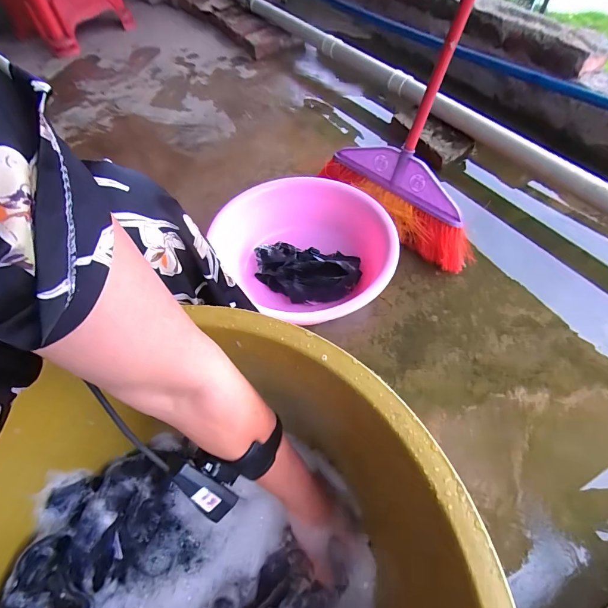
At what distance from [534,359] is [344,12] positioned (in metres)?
1.476

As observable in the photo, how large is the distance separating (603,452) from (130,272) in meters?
0.702

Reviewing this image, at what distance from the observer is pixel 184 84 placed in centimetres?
118.7

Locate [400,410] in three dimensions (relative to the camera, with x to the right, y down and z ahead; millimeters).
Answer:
(76, 83, 266)

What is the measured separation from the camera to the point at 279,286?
691 mm

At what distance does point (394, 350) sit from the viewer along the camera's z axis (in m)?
0.640

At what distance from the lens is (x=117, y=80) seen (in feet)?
3.990

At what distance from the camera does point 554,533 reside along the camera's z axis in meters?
0.483

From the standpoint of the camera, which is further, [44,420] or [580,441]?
[580,441]

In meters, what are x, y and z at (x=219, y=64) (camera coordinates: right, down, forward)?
(-0.307, -0.866, 1.236)

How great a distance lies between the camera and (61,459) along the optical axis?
0.384 meters

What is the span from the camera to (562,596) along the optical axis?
17.56 inches

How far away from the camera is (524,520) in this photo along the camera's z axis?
1.614ft

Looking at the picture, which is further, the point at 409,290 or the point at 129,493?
the point at 409,290

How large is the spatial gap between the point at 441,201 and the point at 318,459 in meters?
0.535

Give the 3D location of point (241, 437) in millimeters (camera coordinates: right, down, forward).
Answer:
(-53, 113, 288)

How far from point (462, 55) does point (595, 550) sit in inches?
40.75

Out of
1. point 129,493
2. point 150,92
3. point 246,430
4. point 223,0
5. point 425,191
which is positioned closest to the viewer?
point 246,430

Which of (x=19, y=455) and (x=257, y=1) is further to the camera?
(x=257, y=1)

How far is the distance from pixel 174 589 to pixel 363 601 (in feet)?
0.709

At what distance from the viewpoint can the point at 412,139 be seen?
656 mm

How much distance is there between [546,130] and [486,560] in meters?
1.112

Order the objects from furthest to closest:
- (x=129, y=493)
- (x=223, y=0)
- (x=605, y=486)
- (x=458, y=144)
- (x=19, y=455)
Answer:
(x=223, y=0), (x=458, y=144), (x=605, y=486), (x=129, y=493), (x=19, y=455)
